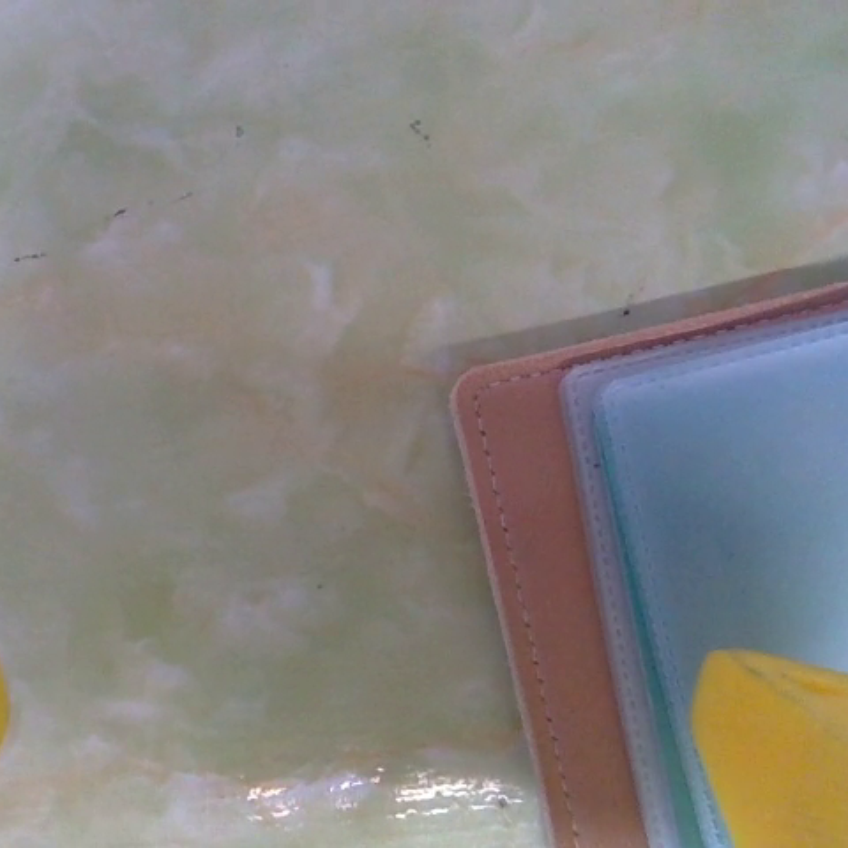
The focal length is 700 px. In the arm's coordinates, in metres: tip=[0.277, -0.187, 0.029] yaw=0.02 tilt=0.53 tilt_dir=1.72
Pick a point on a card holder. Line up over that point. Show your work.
Card holder: at (753, 454)
Where the gripper would land: (355, 610)
Gap right in the image ≈ 0.059 m
Gap up in the image ≈ 0.026 m
Image right, in the arm's axes = (cos(yaw), sin(yaw)) = (cos(0.02), sin(0.02)) = (1.000, 0.020)
Image up, in the arm's axes = (-sin(yaw), cos(yaw)) = (-0.020, 1.000)
Move = gap right · image right + gap up · image up = 0.059 · (1.000, 0.020) + 0.026 · (-0.020, 1.000) = (0.058, 0.027) m
Target = tip + move = (0.277, -0.187) + (0.058, 0.027) = (0.335, -0.160) m
Length of the move = √(0.058² + 0.027²) = 0.064 m
Already lined up (within 0.02 m)? 0.064 ≥ 0.02, so no
